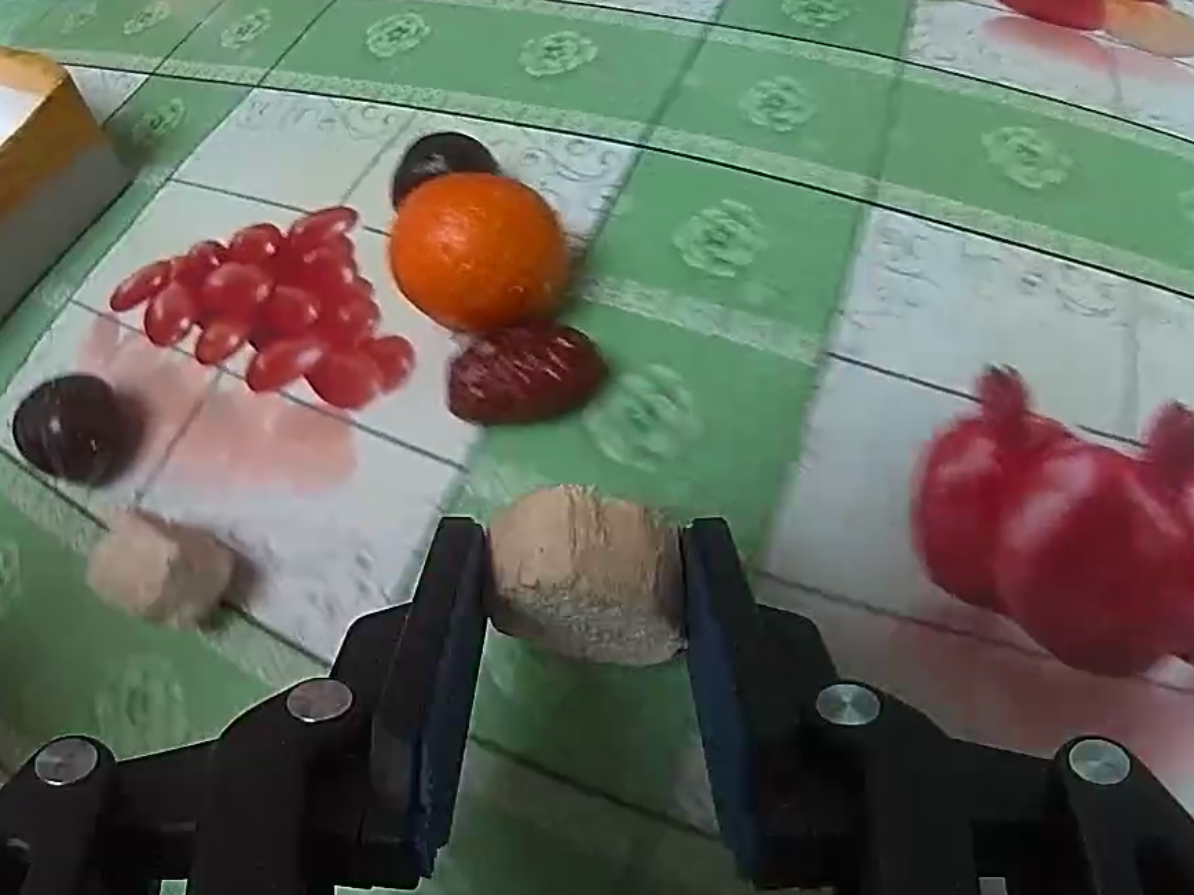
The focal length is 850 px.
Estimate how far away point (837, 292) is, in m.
0.176
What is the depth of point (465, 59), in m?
0.245
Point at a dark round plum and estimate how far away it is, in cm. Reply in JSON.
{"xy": [438, 153], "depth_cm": 18.9}
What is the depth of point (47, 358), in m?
0.196
